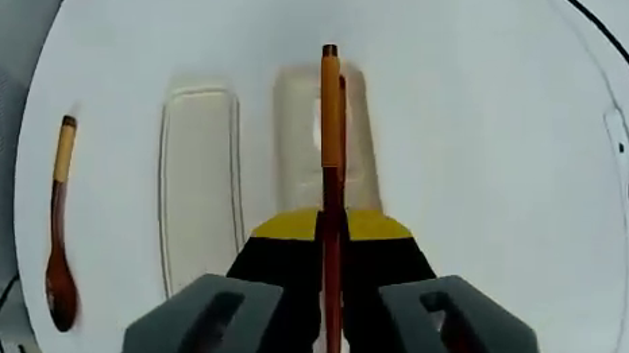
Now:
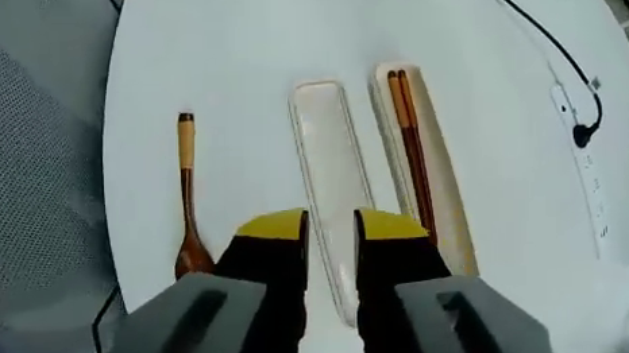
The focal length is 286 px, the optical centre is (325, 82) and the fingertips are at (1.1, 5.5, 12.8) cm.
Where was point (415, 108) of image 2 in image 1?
[347, 128]
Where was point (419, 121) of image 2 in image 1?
[349, 144]
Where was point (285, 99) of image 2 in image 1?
[162, 106]
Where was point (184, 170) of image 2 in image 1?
[56, 182]
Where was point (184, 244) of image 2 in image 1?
[49, 265]
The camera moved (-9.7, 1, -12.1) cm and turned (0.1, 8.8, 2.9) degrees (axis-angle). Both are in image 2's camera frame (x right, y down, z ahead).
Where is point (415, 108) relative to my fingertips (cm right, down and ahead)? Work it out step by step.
In image 1: (347, 128)
Lens distortion: small
With the camera's turn undone = (347, 128) rotated by (-0.1, -8.8, -2.9) degrees = (305, 128)
Shift in x = 305 - 415 = -110 px
Pixels from centre = 305 - 325 = -20 px
Depth = (focal length · move right - pixels from centre · move ahead) / shift = (286 · (-9.7) - (-20) · (-12.1)) / (-110) = (-2774.2 - 242) / (-110) = -3016.2 / (-110) = 27.4 cm
Right of the camera ≈ 8.9 cm
Down from the camera ≈ 2.6 cm
Offset = (right, down, depth) - fingertips = (8.9, 2.6, 27.4) - (1.1, 5.5, 12.8) = (7.8, -2.9, 14.6) cm
Between the fingers? no
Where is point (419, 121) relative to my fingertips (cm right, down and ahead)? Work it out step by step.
In image 1: (349, 144)
Lens distortion: small
With the camera's turn undone = (349, 144) rotated by (-0.1, -8.8, -2.9) degrees = (308, 144)
Shift in x = 308 - 419 = -111 px
Pixels from centre = 308 - 325 = -17 px
Depth = (focal length · move right - pixels from centre · move ahead) / shift = (286 · (-9.7) - (-17) · (-12.1)) / (-111) = (-2774.2 - 205.7) / (-111) = -2979.9 / (-111) = 26.8 cm
Right of the camera ≈ 9.2 cm
Down from the camera ≈ 3.9 cm
Offset = (right, down, depth) - fingertips = (9.2, 3.9, 26.8) - (1.1, 5.5, 12.8) = (8.1, -1.6, 14.0) cm
Between the fingers? no
